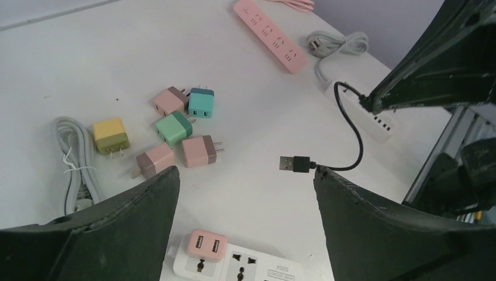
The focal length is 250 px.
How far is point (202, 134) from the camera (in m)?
0.42
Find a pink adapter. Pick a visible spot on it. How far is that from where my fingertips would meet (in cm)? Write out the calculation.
Where the fingertips would meet: at (246, 171), depth ≈ 14.9 cm
Pink adapter: at (207, 244), depth ≈ 26.6 cm
Forward = object depth - fingertip depth = 26.6 - 14.9 = 11.7 cm
Right of the fingertips ≈ -4.3 cm
Down from the fingertips ≈ 9.1 cm
Straight-line distance = √(forward² + right² + down²) = √(11.7² + (-4.3)² + 9.1²) = 15.4 cm
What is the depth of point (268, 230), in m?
0.36
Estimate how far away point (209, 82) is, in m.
0.48
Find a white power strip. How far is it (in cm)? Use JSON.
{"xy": [247, 264], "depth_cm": 30.6}
